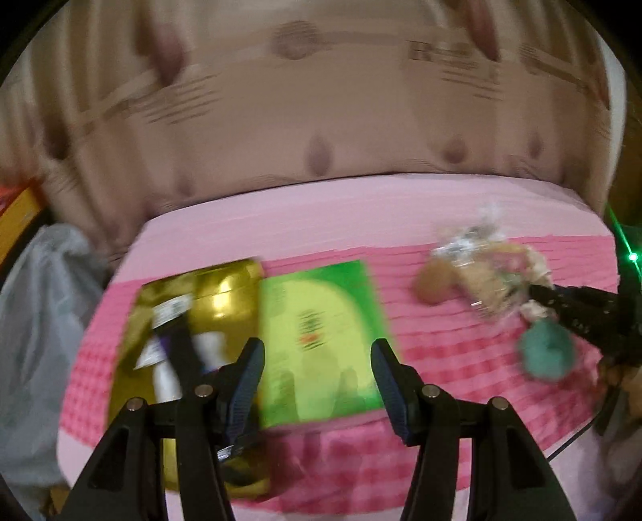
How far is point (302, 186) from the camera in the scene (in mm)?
446

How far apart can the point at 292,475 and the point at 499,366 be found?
215 millimetres

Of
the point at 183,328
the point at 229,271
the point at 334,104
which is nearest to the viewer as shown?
the point at 183,328

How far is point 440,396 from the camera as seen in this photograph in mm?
64

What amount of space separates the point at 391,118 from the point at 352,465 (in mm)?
488

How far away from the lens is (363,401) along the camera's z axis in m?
0.14

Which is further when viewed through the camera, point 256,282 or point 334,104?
point 334,104

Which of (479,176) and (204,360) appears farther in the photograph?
(479,176)

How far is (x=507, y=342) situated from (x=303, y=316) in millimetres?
214

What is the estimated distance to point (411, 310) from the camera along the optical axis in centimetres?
24.4

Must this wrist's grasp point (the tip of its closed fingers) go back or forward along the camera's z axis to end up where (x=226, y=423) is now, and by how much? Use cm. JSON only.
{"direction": "back", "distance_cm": 6.7}

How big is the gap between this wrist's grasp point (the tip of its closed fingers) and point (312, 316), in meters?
0.05

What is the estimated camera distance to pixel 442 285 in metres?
0.23

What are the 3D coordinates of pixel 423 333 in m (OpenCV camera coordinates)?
(0.106, 0.057, 0.224)

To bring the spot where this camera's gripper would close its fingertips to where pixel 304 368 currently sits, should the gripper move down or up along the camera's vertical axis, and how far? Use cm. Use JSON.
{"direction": "down", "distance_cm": 2.6}

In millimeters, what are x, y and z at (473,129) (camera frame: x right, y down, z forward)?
(299, -279, 337)

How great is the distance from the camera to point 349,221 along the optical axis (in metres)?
0.36

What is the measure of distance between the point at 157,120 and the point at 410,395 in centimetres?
54.0

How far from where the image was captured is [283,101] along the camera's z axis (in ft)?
1.11

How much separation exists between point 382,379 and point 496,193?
18.71 inches

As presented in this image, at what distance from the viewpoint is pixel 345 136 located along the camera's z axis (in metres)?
0.39

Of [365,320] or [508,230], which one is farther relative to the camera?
[508,230]

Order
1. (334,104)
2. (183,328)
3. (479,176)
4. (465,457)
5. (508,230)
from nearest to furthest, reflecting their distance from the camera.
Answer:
(465,457), (183,328), (508,230), (334,104), (479,176)

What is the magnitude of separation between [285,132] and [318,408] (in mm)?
417

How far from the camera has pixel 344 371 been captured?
0.488ft

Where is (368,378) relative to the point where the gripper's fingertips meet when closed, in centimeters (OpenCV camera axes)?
(3.3, 3.0, 1.4)

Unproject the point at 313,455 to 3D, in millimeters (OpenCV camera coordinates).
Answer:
(-3, 147, 163)
